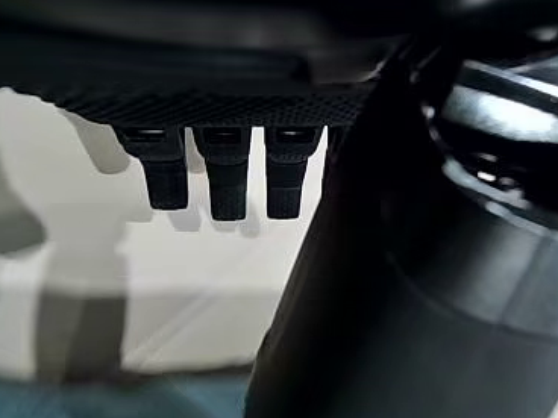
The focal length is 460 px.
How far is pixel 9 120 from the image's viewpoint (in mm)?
177

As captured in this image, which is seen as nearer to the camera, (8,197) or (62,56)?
(62,56)

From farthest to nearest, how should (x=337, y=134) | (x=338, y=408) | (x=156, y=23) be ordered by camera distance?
(x=337, y=134) → (x=338, y=408) → (x=156, y=23)

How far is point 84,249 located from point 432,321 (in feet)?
0.58

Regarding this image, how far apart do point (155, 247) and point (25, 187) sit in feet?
0.20

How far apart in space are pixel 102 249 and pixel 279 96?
160mm

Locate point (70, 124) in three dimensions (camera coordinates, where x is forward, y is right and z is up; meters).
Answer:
(0.189, -0.086, 0.035)

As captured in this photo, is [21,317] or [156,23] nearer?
[156,23]

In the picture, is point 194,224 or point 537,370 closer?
point 537,370

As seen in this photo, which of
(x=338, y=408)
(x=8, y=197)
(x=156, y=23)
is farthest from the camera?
(x=8, y=197)

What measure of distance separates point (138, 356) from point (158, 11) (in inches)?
8.05

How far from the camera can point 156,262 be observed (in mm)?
221

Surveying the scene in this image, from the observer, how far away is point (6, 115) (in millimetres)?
176

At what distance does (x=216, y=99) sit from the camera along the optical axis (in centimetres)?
7.9

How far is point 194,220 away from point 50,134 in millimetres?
73

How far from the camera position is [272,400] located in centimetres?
8.9

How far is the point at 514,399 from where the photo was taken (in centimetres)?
6.7

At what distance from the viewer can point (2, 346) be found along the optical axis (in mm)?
198

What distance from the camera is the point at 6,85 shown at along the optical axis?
66mm

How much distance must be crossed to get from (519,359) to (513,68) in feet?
0.13

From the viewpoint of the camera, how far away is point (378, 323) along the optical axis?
6.8cm

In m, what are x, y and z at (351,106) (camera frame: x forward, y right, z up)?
(0.080, 0.013, 0.018)

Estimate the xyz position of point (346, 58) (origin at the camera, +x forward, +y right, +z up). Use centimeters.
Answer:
(6.1, 0.9, 2.0)
